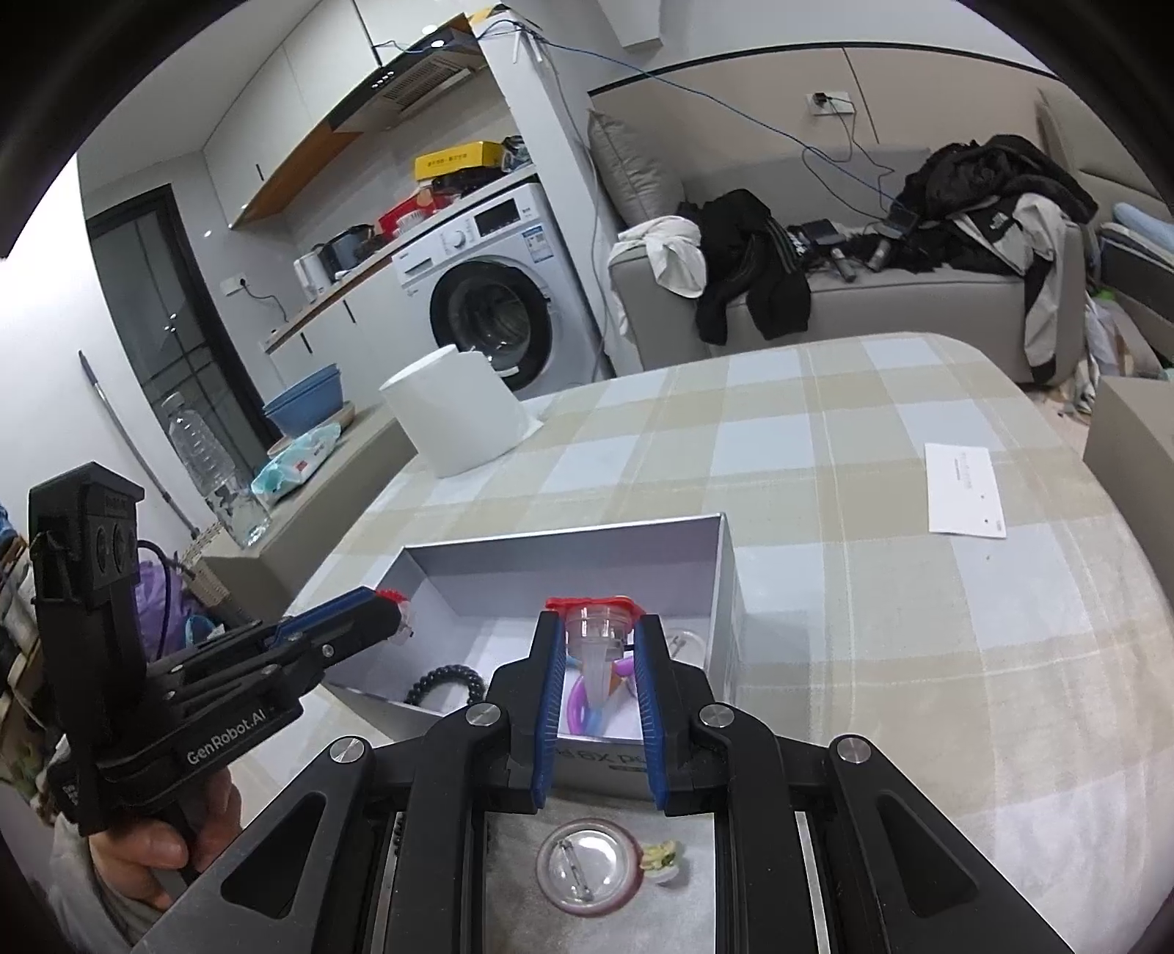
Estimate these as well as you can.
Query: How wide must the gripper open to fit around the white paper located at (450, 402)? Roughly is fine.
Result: about 0.12 m
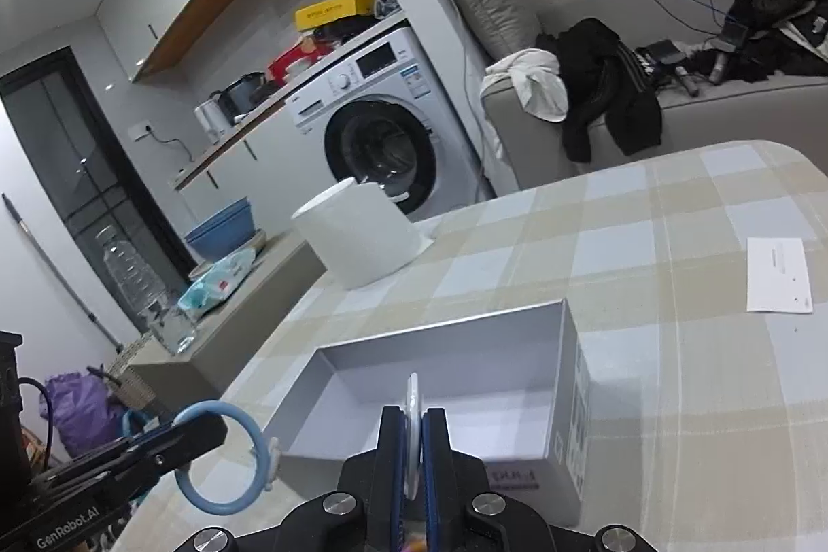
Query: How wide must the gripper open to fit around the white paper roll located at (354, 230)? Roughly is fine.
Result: about 0.12 m
